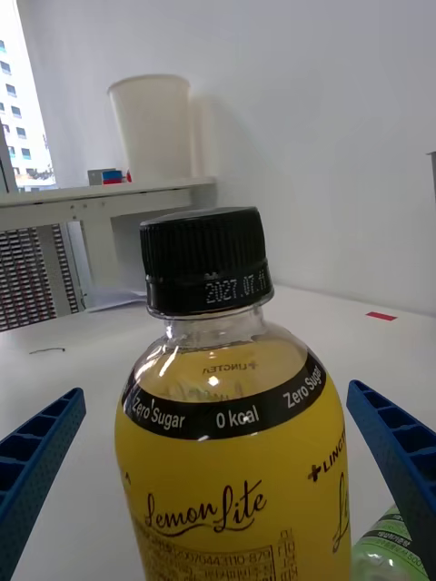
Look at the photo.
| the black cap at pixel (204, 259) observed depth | 7.6 cm |
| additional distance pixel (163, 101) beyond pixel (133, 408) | 75.3 cm |
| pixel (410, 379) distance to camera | 37.4 cm |
